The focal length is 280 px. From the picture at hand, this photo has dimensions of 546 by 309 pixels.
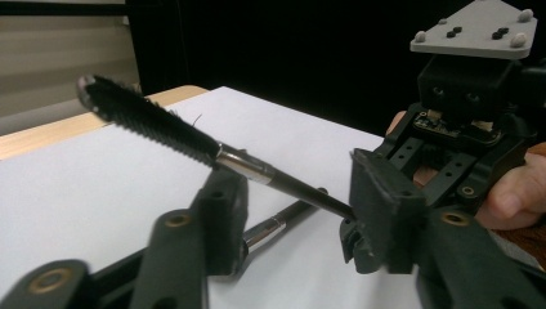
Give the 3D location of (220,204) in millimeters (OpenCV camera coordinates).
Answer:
(-13, 13, 71)

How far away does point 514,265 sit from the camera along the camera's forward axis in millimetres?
54

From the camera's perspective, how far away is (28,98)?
1250mm

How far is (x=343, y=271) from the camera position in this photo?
25.1 cm

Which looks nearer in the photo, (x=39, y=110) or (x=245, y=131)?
(x=245, y=131)

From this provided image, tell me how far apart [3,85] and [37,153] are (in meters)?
1.209

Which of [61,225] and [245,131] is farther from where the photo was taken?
[245,131]

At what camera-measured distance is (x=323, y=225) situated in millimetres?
296

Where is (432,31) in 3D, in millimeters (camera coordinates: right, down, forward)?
(91, -71, 160)

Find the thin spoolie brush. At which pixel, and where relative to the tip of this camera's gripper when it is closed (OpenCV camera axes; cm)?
(193, 140), offset (-2.7, -1.0, -5.4)

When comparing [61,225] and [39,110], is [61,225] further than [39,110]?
No

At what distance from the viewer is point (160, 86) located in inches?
54.12

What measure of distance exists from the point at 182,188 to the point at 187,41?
47.82 inches

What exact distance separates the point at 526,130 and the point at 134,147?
39.6 centimetres

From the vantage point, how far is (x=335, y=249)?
0.888 ft

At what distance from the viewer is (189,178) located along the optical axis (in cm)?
33.4

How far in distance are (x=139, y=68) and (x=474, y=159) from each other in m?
1.386

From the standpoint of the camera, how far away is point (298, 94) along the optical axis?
42.91 inches
